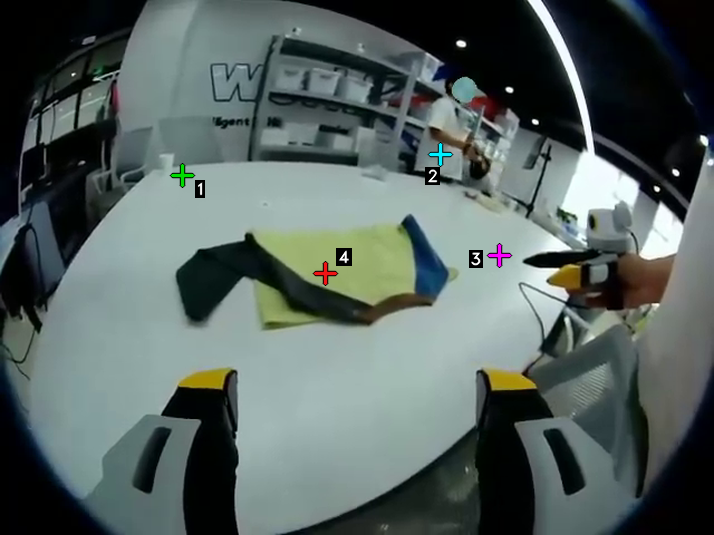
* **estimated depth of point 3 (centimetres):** 62.0
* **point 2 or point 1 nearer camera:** point 1
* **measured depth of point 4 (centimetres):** 35.4
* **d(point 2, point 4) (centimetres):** 156.1
